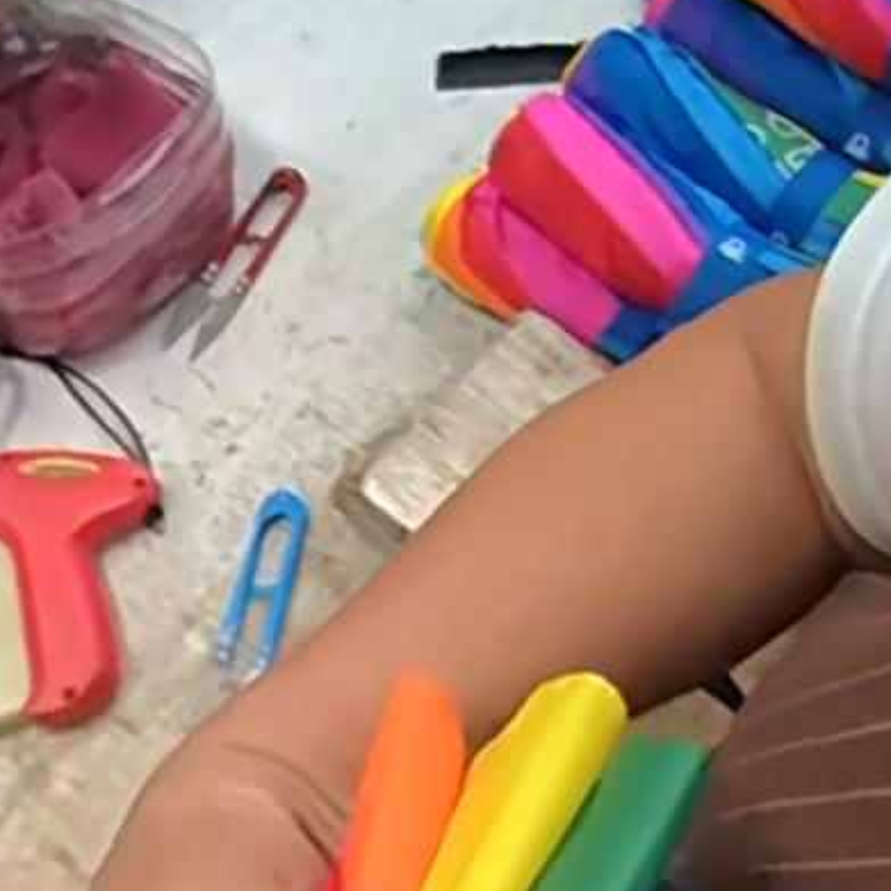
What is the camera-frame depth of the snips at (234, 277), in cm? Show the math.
Edges: (300, 172), (166, 349)
Physical size parallel to the image plane ≈ 11.4 cm
Apparent size = √((300 − 166)² + (349 − 172)²) = 222 px
Focal length ≈ 1290 px
Depth = focal length × physical size ÷ apparent size = 1290 × 11.4 ÷ 222 = 66.2 cm
